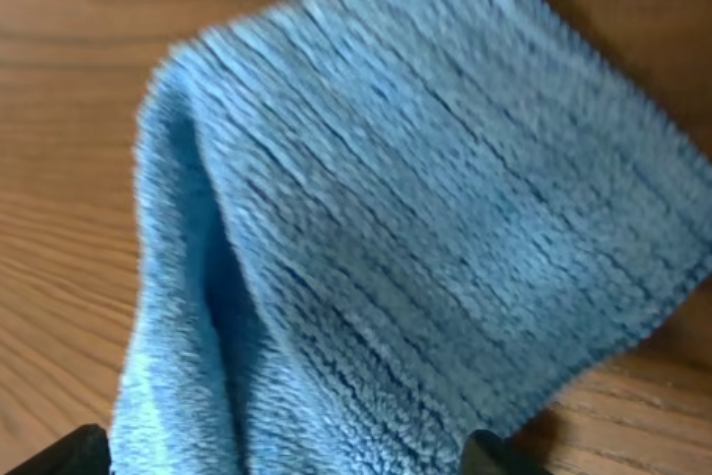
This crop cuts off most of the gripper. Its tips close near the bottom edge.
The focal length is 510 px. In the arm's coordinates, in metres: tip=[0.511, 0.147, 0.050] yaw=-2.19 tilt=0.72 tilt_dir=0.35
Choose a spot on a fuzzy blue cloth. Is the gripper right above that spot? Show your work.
Fuzzy blue cloth: pixel (483, 171)
Spot straight below the gripper: (405, 398)
Gap right in the image ≈ 0.025 m
Gap up in the image ≈ 0.058 m
Image right, in the arm's axes = (cos(yaw), sin(yaw)) = (cos(-2.19), sin(-2.19)) = (-0.580, -0.814)
Image up, in the arm's axes = (-sin(yaw), cos(yaw)) = (0.814, -0.580)
Move = gap right × image right + gap up × image up = 0.025 × (-0.580, -0.814) + 0.058 × (0.814, -0.580) = (0.033, -0.054) m
Goal = tip + move = (0.511, 0.147) + (0.033, -0.054) = (0.544, 0.093) m
Length of the move = √(0.033² + (-0.054)²) = 0.063 m
Lined up (within 0.02 m)? 0.063 ≥ 0.02, so no
